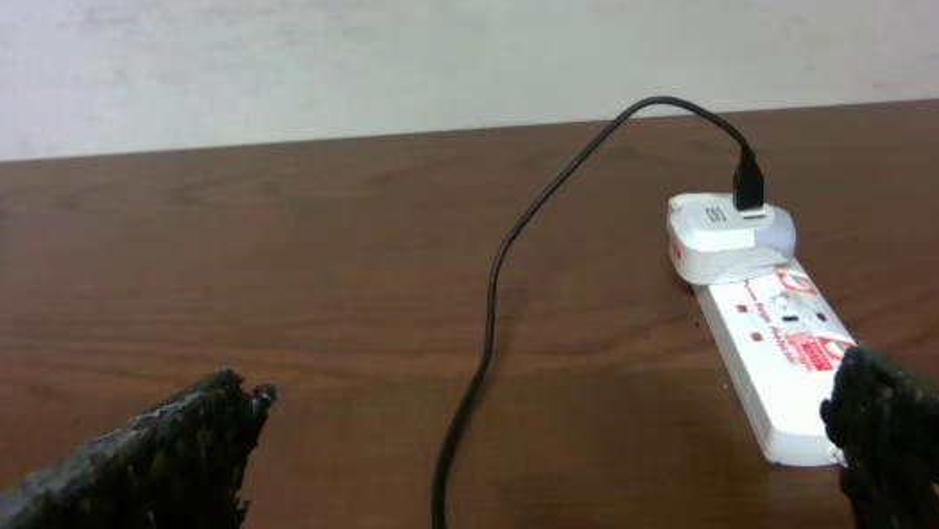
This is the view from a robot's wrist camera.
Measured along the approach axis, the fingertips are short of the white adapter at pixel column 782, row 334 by 17.8 cm.
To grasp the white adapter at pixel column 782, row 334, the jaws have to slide right.
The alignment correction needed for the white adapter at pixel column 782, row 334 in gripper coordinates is 13.5 cm to the right and 11.8 cm down.
